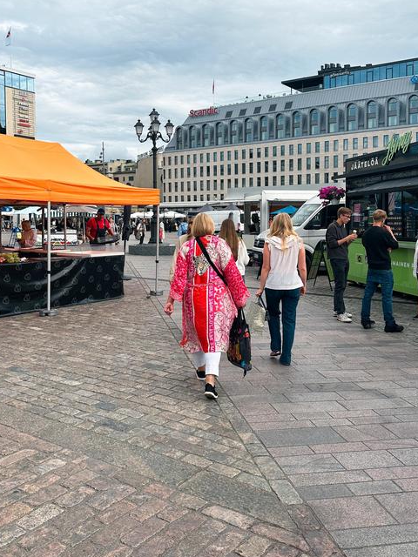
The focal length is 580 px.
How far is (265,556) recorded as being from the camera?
9.39ft

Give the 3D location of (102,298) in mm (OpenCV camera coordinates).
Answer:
(-2168, 392, 11739)

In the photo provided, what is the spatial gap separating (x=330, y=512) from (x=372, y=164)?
11.9m

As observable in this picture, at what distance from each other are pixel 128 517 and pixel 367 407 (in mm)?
2648

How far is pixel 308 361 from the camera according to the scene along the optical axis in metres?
6.79

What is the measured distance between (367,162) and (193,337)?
10.3m

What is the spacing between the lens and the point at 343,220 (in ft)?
31.2

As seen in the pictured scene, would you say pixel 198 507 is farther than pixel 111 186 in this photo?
No

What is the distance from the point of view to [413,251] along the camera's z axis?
1133 centimetres

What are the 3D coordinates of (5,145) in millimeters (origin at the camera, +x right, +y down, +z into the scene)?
(-3801, -2480, 10533)

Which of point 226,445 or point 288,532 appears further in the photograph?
point 226,445

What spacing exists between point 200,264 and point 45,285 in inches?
225

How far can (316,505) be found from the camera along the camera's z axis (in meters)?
3.39

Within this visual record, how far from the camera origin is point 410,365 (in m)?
6.70

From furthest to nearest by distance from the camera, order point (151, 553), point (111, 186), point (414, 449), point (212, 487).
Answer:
point (111, 186) > point (414, 449) > point (212, 487) > point (151, 553)

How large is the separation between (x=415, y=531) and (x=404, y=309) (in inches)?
322

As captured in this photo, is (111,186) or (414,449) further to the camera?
(111,186)

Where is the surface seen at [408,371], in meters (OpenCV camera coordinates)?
(2.13, 0.98, 6.42)

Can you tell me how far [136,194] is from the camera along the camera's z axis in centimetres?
1110

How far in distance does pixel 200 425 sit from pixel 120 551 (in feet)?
5.90

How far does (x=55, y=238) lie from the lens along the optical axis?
34588 millimetres

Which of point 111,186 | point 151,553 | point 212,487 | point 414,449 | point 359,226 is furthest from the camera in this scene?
point 359,226

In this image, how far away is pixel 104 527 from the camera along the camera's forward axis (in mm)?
3077
